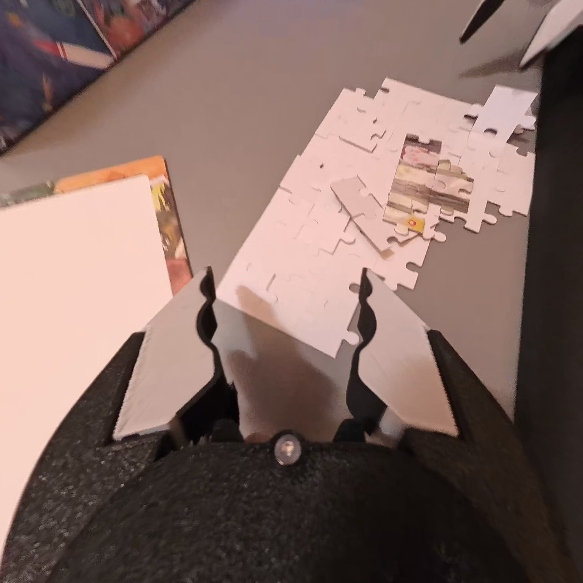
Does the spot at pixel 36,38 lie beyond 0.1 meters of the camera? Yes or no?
yes
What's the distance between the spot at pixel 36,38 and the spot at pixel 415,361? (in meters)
I get 0.364 meters.
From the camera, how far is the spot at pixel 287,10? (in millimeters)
It's 283 millimeters away.
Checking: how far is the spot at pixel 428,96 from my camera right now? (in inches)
The depth is 9.4 inches.
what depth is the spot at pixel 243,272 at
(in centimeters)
It's about 17.9 centimeters away.
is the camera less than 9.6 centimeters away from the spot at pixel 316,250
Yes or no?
no
